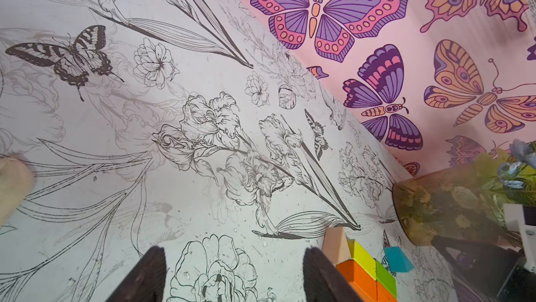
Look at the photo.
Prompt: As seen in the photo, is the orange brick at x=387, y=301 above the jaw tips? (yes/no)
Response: No.

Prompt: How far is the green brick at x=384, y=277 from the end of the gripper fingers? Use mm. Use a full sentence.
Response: The Euclidean distance from the gripper fingertips to the green brick at x=384, y=277 is 412 mm.

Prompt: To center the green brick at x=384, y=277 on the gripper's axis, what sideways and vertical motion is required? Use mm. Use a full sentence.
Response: Aligning the claw with the green brick at x=384, y=277 in the end effector's frame takes 233 mm right and 290 mm down.

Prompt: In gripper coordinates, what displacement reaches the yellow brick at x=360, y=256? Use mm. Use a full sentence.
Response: The fingertips will meet the yellow brick at x=360, y=256 after a gripper-frame move of 186 mm right, 244 mm down and 179 mm forward.

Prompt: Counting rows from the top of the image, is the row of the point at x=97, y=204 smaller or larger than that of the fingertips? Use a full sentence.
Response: The row number is smaller for the point at x=97, y=204.

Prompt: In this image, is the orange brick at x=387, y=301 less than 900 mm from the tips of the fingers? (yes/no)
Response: Yes.

